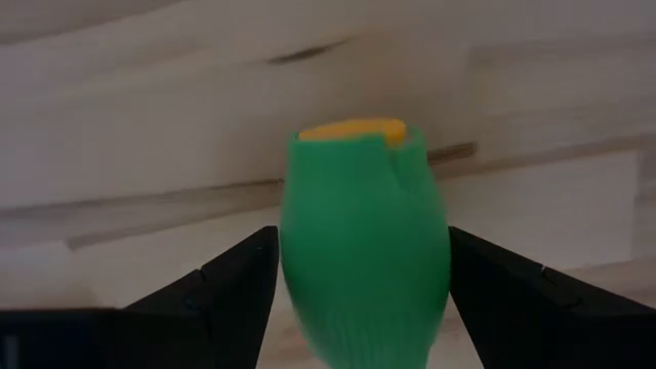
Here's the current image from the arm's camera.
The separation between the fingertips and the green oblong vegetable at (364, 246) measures 27 mm.
